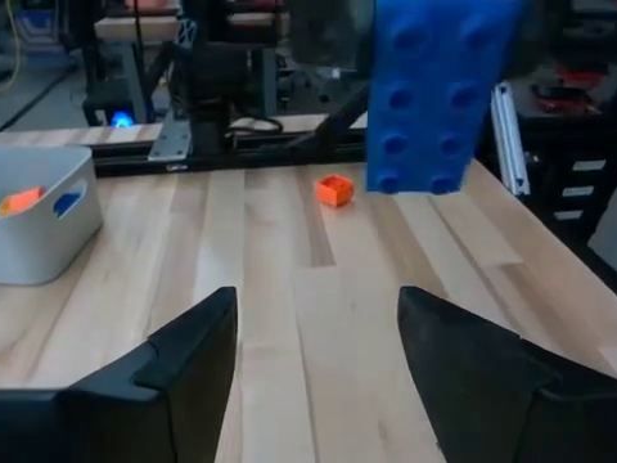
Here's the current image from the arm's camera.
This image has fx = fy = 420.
what's the side-to-side gap from the fingers to the orange block seen at x=333, y=190
Answer in m.
=> right: 0.050
Estimate the camera's range to the orange block seen at x=333, y=190. Answer in m. Number only.
=> 0.469
